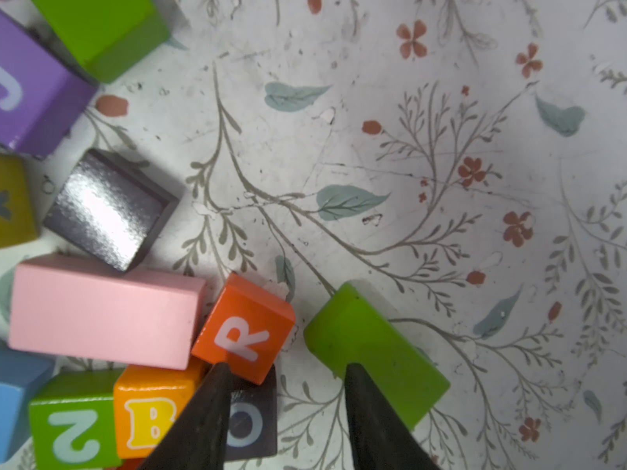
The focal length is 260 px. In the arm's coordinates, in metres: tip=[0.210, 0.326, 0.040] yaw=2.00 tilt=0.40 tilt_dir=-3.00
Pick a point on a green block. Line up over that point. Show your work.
Green block: pixel (72, 407)
Going straight down, the gripper lands at: (282, 347)
Error right in the picture ~ -0.078 m
Error up in the picture ~ -0.009 m
Picture right, in the arm's axes = (cos(yaw), sin(yaw)) = (cos(2.00), sin(2.00)) = (-0.416, 0.909)
Picture up, in the arm's axes = (-sin(yaw), cos(yaw)) = (-0.909, -0.416)
Move = error right * picture right + error up * picture up = -0.078 * (-0.416, 0.909) + (-0.009) * (-0.909, -0.416) = (0.041, -0.067) m
Target = tip + move = (0.210, 0.326) + (0.041, -0.067) = (0.251, 0.259) m
Length of the move = sqrt(0.041**2 + (-0.067)**2) = 0.079 m
Lined up before the move (within 0.02 m)? 0.079 >= 0.02, so no
